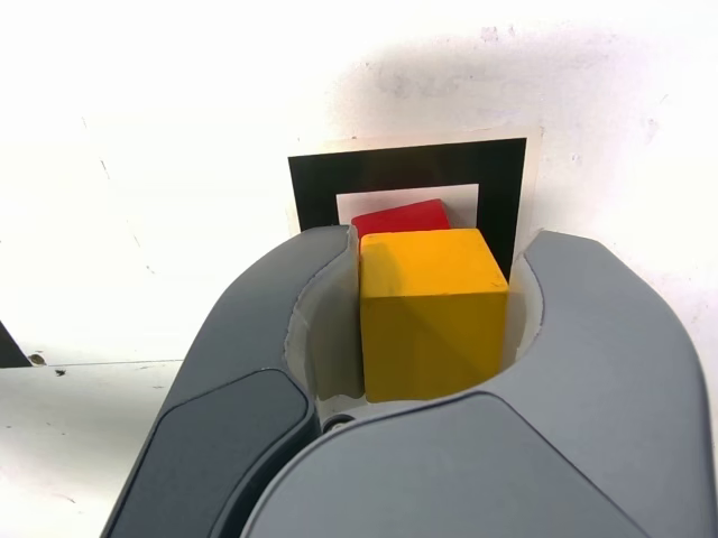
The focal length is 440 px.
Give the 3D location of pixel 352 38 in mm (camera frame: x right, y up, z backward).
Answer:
(-1, 84, -157)

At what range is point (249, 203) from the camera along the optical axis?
19.3 cm

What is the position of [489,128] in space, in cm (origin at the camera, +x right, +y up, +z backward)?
(5.3, 5.6, -17.3)

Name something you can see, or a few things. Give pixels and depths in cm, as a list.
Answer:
- red cube (402, 216): 18.7 cm
- yellow cube (433, 309): 11.2 cm

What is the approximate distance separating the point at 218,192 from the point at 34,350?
15.4cm

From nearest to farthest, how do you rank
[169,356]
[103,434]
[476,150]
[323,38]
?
1. [323,38]
2. [476,150]
3. [169,356]
4. [103,434]

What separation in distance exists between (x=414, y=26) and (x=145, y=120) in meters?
0.11

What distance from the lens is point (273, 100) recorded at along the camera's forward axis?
0.17m

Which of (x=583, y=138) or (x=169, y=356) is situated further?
(x=169, y=356)

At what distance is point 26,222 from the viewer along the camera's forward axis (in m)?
0.20

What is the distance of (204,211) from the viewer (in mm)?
195

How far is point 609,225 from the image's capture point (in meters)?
0.20

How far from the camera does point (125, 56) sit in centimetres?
16.2

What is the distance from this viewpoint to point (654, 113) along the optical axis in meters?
0.17

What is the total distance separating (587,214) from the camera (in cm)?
19.2

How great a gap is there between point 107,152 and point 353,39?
0.11 meters

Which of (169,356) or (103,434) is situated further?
(103,434)

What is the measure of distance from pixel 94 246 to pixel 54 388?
0.373ft
